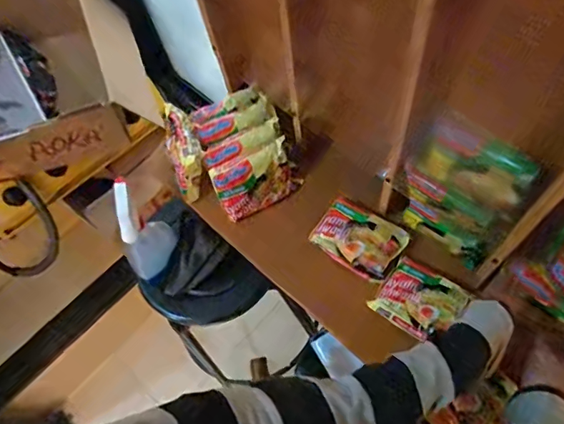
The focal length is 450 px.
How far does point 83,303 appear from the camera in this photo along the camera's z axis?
4.418 ft

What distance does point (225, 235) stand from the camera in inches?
30.23

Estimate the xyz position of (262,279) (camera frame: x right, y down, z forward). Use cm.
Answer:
(-3.3, 12.0, 81.4)

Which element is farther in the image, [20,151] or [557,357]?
[20,151]

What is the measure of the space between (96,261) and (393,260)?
1.121 meters

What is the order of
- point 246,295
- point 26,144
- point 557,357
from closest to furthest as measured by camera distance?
point 557,357 < point 246,295 < point 26,144

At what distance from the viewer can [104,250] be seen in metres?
1.504

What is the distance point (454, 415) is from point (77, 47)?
107.9 cm

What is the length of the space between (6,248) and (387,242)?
3.374 feet

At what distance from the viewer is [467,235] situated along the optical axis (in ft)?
1.939

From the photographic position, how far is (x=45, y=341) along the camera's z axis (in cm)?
130.5

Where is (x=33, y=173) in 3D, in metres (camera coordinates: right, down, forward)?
(-0.554, -0.086, 1.068)

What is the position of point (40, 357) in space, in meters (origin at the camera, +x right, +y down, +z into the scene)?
(-0.649, 0.391, 1.285)

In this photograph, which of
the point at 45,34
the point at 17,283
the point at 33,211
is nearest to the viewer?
the point at 45,34

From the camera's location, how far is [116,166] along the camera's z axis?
1.266 m

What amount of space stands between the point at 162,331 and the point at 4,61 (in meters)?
0.943

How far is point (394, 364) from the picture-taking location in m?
0.437

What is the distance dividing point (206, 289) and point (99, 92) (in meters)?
0.668

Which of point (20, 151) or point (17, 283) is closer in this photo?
point (20, 151)

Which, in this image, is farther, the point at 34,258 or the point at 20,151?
the point at 34,258

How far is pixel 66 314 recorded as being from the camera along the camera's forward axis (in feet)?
4.371

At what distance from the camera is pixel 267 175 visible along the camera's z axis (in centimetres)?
69.5

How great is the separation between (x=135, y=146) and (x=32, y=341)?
0.598m
